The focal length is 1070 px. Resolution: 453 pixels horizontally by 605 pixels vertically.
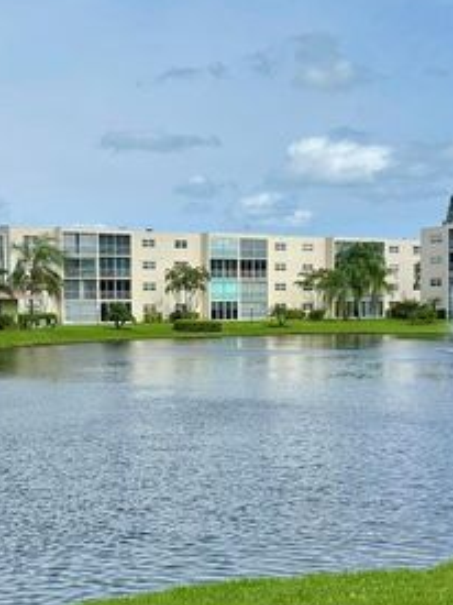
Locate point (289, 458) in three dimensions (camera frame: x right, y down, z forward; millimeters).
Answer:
(1369, 3452, 23492)

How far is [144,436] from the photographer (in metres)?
27.7

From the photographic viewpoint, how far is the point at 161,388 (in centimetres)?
4388

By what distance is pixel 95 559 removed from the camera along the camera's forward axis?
14.3 metres

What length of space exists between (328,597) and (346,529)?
5.67 metres

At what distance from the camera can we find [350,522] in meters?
16.6

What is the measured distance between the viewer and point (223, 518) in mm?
16980

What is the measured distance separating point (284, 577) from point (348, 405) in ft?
75.0

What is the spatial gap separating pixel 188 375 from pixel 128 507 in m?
34.0

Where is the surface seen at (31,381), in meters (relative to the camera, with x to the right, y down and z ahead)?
(-8.83, 3.63, 48.01)

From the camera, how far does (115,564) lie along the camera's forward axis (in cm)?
1398

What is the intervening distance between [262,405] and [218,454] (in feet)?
37.8

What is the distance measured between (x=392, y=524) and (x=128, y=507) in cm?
452

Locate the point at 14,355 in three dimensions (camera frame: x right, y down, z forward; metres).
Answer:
(-15.06, 3.81, 75.12)

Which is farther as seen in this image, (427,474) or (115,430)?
(115,430)

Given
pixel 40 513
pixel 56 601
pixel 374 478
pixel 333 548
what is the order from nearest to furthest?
pixel 56 601, pixel 333 548, pixel 40 513, pixel 374 478

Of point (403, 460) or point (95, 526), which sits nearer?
point (95, 526)

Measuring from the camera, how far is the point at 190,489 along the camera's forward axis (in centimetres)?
1963

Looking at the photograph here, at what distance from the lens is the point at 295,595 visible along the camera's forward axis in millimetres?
10714

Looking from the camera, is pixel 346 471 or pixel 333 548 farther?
pixel 346 471

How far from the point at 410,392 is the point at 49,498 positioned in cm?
2319

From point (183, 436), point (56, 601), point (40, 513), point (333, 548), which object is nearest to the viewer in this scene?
point (56, 601)

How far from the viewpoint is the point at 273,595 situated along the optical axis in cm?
1078
